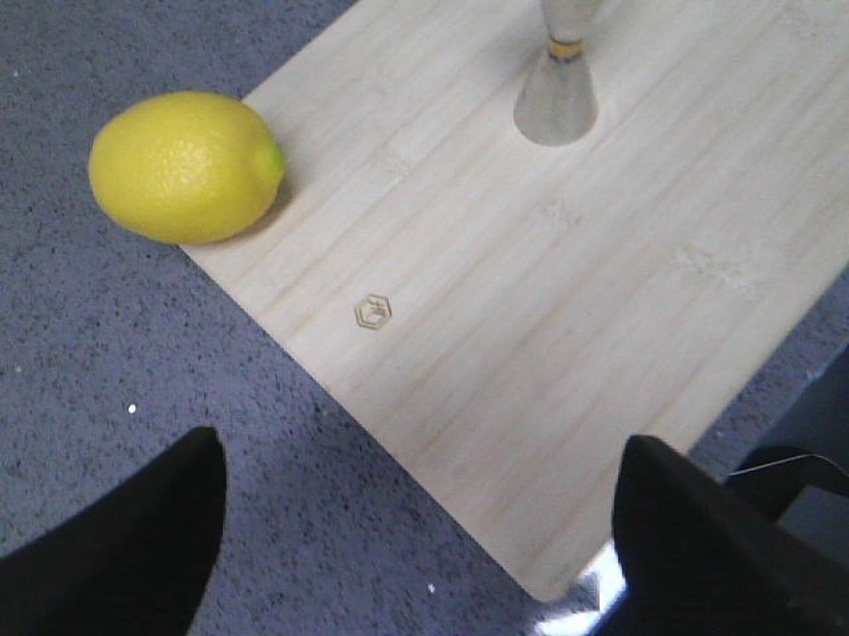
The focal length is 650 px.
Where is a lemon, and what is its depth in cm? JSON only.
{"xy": [187, 166], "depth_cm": 26.3}
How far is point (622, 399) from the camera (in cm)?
27.4
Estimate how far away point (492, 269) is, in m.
0.299
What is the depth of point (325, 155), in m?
0.329
